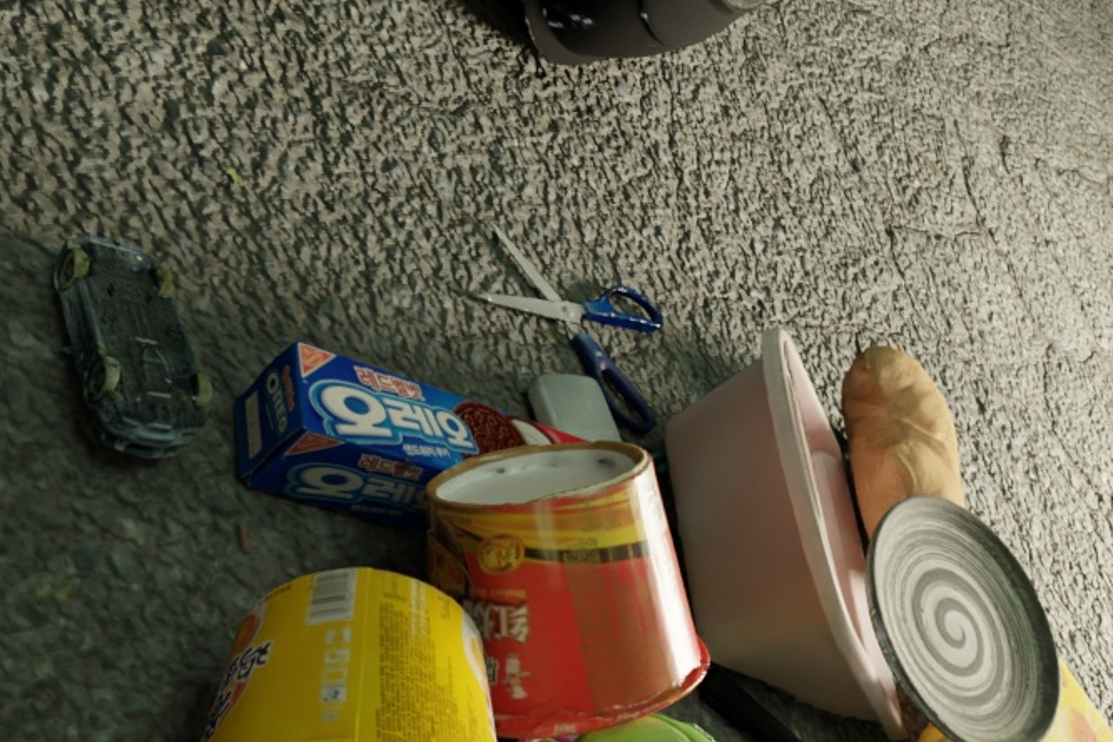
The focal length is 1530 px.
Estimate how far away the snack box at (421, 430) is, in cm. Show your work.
Edge pixels: (291, 345), (578, 442)
Physical span ≈ 15.8 cm
Span in pixels = sqrt((578 - 291)^2 + (442 - 345)^2) = 303 px
Depth = focal length * physical span / span in pixels = 1530 * 15.8 / 303 = 79.8 cm
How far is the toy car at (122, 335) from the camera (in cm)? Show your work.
Edge pixels: (91, 237), (164, 458)
Physical span ≈ 10.8 cm
Span in pixels = sqrt((164 - 91)^2 + (458 - 237)^2) = 233 px
Depth = focal length * physical span / span in pixels = 1530 * 10.8 / 233 = 70.9 cm
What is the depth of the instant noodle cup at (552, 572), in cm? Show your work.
Edge pixels: (516, 446), (599, 730)
Physical span ≈ 14.2 cm
Span in pixels = sqrt((599 - 516)^2 + (730 - 446)^2) = 296 px
Depth = focal length * physical span / span in pixels = 1530 * 14.2 / 296 = 73.4 cm
